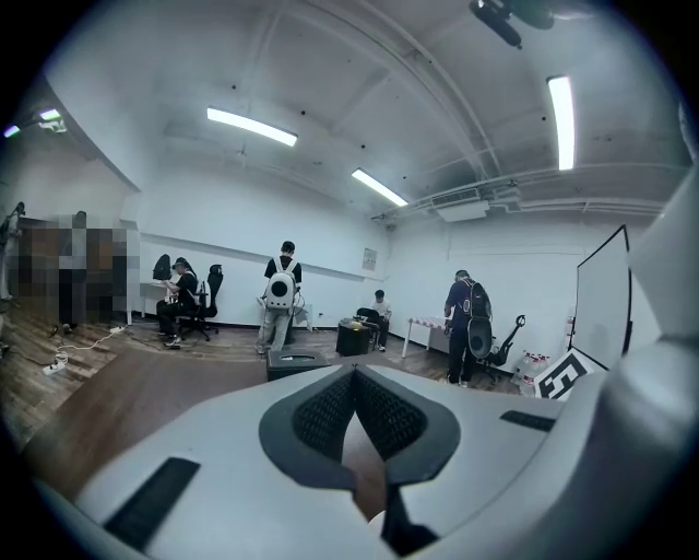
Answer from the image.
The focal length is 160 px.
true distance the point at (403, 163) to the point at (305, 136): 1.9 m
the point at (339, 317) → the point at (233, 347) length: 2.7 m
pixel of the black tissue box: (297, 360)
